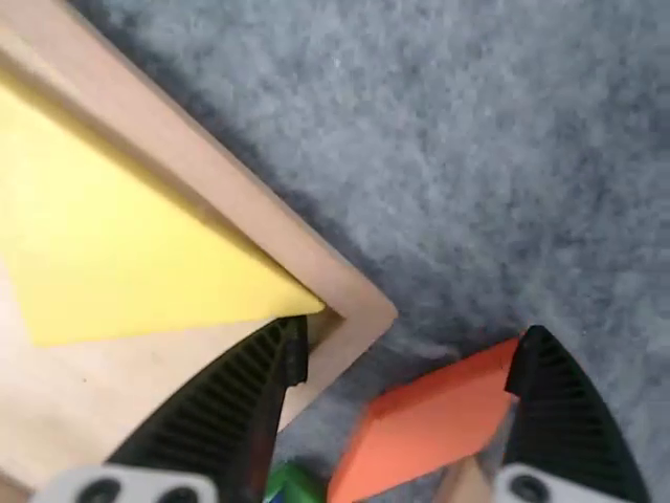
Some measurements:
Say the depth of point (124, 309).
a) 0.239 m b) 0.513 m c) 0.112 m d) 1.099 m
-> c)
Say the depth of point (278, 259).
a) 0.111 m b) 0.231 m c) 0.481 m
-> a)
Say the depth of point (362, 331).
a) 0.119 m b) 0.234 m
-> a)
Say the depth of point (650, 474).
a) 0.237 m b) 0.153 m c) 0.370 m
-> b)
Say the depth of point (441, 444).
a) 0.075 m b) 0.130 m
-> b)
